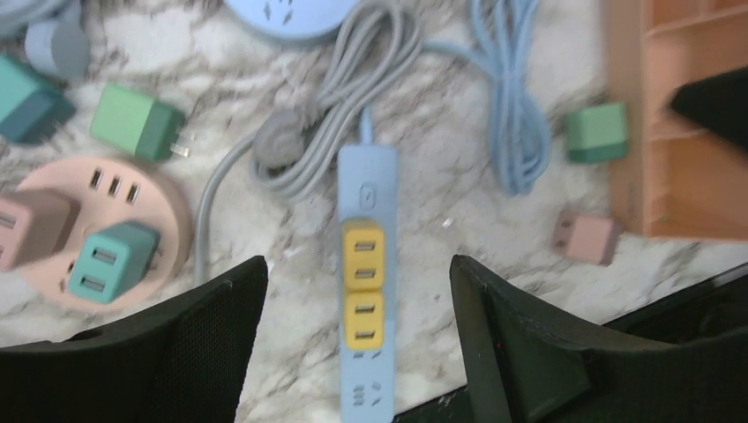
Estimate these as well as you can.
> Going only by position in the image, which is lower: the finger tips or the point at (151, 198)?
the finger tips
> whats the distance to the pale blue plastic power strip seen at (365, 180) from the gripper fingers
approx 14.1 cm
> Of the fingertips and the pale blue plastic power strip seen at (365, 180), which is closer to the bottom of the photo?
the fingertips
